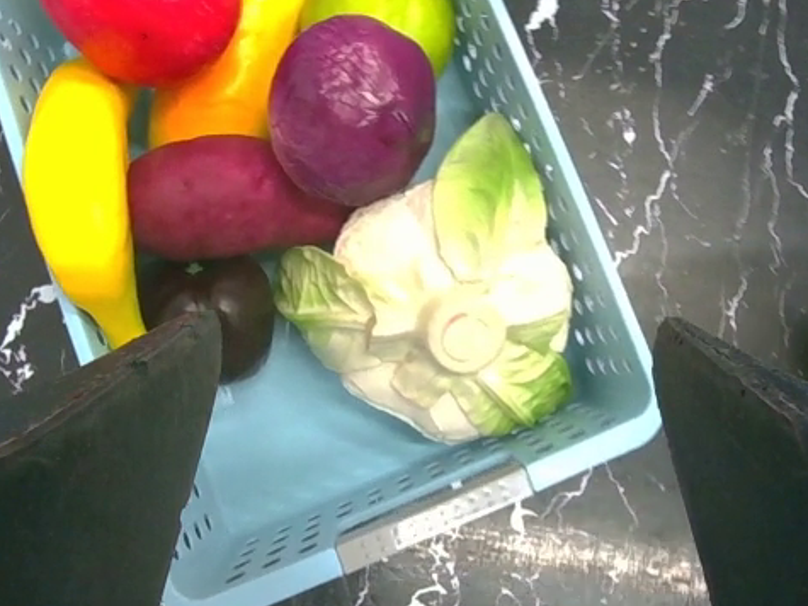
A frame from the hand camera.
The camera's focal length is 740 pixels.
From the image, the width of the pale-green cabbage is estimated at 105 mm.
In this photo, of the blue basket and the yellow banana near 73,162, the more distant one is the blue basket.
